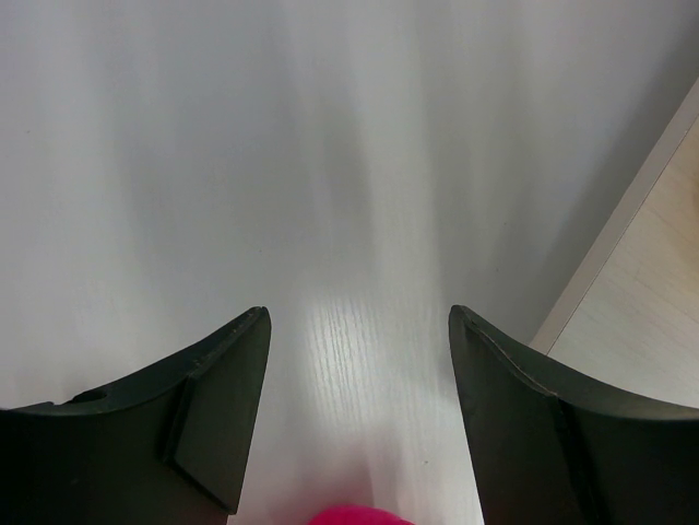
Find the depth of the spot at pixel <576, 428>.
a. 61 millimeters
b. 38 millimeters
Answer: a
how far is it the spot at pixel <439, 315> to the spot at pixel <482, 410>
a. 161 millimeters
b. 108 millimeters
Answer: a
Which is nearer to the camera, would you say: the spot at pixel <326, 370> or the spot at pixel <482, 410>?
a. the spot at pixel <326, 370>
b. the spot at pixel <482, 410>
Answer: b
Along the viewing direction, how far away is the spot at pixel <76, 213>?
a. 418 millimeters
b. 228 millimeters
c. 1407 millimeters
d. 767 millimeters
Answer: b
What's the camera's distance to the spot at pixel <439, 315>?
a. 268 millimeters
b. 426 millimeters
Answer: a
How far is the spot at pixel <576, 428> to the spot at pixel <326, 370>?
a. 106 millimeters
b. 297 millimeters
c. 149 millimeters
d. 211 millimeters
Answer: d
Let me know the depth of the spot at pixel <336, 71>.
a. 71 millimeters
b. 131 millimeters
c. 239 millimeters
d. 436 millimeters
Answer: c
